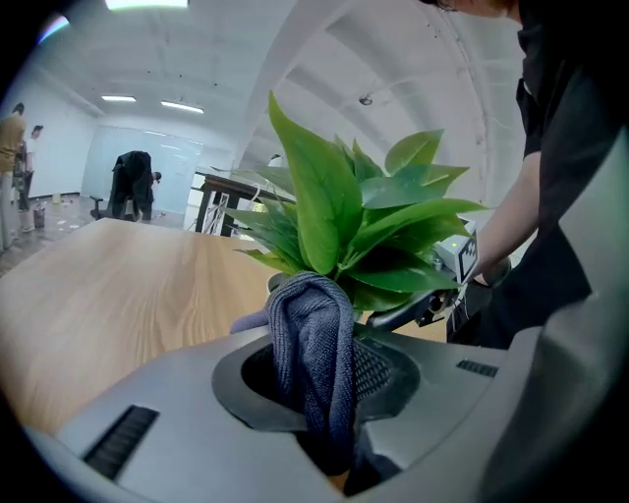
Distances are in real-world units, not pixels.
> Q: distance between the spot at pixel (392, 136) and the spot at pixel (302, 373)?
About 448.2 cm.
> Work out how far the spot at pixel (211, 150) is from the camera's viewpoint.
About 346.3 cm.
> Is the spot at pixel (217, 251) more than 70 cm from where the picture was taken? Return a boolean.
False
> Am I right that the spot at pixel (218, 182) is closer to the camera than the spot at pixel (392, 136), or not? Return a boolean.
True
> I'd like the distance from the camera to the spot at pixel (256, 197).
About 75.7 cm.
